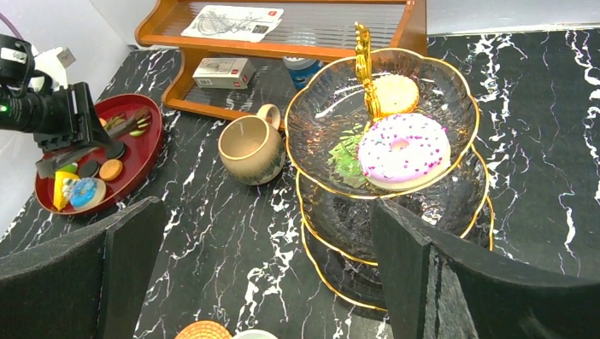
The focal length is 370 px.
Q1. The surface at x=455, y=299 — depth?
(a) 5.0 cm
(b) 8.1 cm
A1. b

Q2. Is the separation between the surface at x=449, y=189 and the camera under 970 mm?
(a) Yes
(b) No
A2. a

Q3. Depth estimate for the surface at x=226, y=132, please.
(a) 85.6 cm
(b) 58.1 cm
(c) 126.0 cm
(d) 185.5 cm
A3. b

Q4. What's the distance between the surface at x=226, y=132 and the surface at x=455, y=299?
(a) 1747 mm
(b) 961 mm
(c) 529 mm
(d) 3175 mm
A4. c

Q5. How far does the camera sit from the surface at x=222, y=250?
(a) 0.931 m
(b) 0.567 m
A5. b

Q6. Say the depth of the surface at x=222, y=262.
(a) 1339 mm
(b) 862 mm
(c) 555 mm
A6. c

